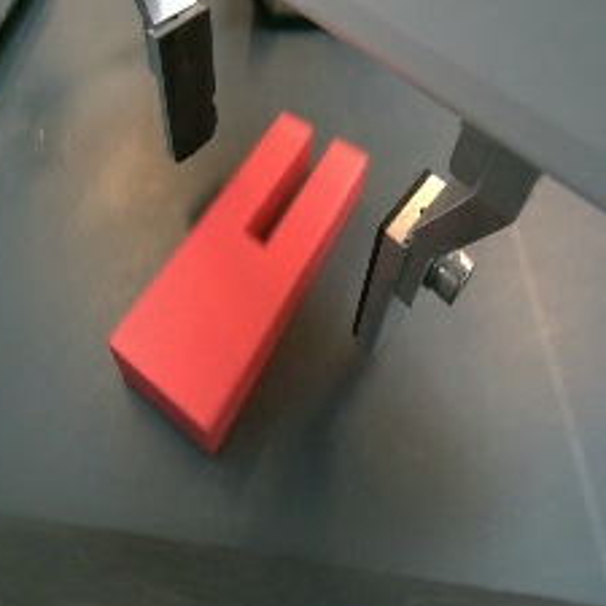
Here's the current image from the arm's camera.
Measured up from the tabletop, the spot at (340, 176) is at 15 mm.
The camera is 124 mm above the tabletop.
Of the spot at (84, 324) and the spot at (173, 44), the spot at (173, 44) is higher.
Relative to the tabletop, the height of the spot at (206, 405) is 16 mm.
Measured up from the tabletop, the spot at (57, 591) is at 24 mm.
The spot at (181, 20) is 53 mm above the tabletop.
